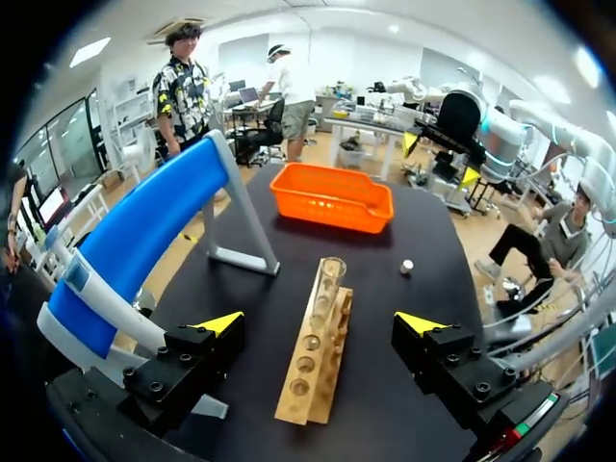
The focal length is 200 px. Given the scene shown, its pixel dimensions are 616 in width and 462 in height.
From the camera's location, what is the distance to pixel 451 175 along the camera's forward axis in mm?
1800

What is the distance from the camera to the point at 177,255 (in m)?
1.339

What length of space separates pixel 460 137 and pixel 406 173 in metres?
2.492

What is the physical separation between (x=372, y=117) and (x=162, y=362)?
1.967 m

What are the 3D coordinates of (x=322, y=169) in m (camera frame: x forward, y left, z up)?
(0.545, -0.015, 0.197)

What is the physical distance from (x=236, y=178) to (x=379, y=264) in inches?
13.16

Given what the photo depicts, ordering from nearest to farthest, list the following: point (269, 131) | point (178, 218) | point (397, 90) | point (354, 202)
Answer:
point (178, 218) → point (354, 202) → point (397, 90) → point (269, 131)

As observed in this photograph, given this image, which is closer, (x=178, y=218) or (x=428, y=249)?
(x=178, y=218)

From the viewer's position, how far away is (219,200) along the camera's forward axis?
1.858m

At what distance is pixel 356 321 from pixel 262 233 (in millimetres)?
226

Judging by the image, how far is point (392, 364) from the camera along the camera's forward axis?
0.282 metres

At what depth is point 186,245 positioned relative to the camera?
142.0cm

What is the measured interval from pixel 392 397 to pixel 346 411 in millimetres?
76

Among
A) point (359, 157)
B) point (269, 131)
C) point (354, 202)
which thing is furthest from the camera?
point (359, 157)

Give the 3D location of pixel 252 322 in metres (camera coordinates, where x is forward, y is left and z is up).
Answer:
(0.322, 0.112, -0.142)

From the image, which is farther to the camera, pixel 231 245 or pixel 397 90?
pixel 397 90

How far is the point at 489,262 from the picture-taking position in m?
1.430

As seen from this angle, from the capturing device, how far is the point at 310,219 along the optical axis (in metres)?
0.508

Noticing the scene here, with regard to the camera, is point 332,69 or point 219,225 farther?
point 332,69

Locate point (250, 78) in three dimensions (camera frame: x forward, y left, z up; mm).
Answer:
(3838, 1725, 4208)

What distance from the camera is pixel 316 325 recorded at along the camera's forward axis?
0.810ft

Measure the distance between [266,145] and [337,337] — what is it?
231.7 cm

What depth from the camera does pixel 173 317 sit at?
0.302m
